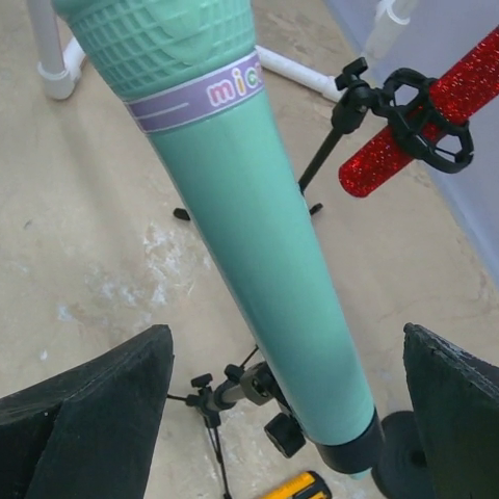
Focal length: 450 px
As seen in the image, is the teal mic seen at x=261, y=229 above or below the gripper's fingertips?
above
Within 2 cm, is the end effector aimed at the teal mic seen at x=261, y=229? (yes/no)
no
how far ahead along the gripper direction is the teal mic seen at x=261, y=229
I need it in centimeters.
0.7 cm
